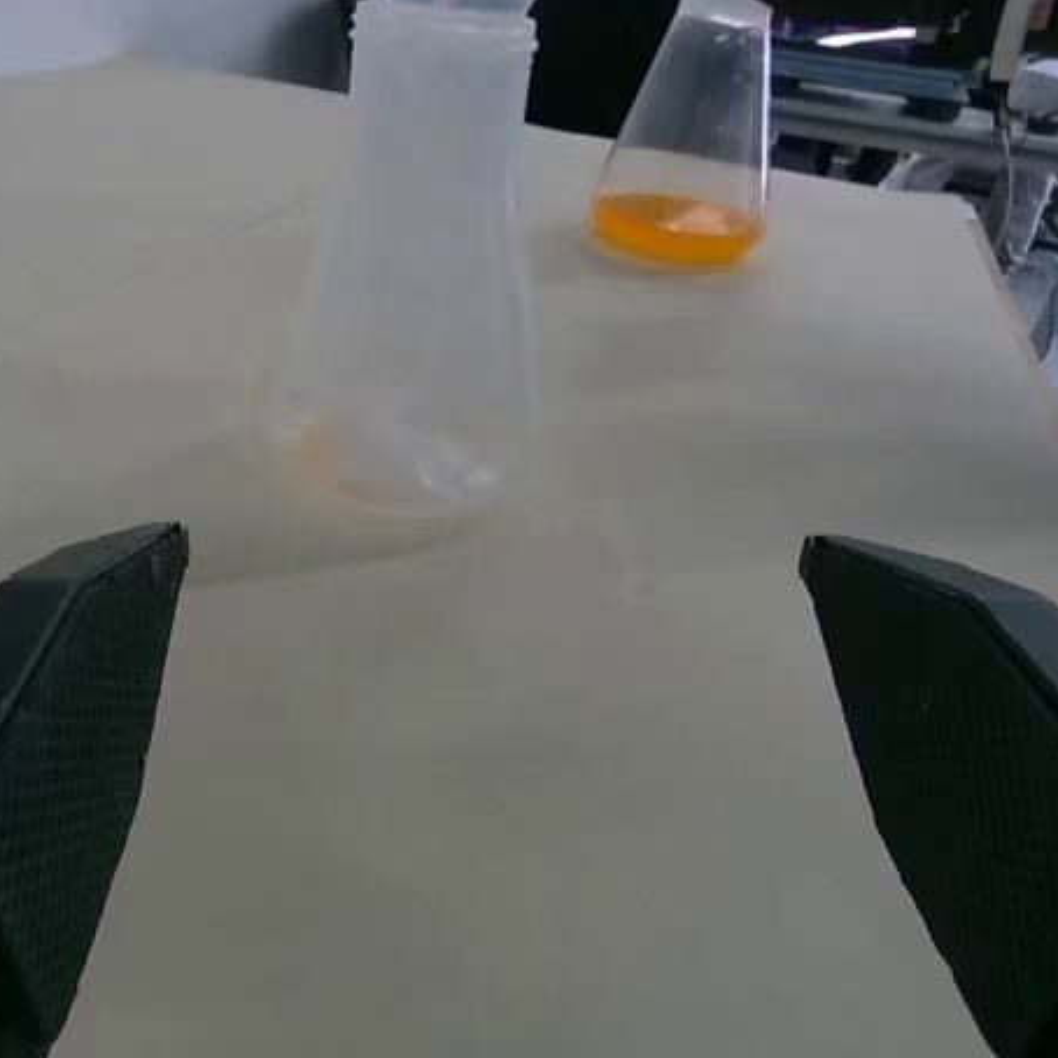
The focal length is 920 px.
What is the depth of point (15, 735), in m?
0.06
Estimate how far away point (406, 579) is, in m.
0.24
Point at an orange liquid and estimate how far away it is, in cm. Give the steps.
Position in the image: (660, 229)
Edges: (595, 217), (756, 244)
Size in the image = sqrt((756 - 595)^2 + (244 - 217)^2) = 163 px
True size: about 8.2 cm
Depth = focal length * true size / size in the image = 920 * 8.2 / 163 = 46.3 cm
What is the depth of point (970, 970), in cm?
7.2
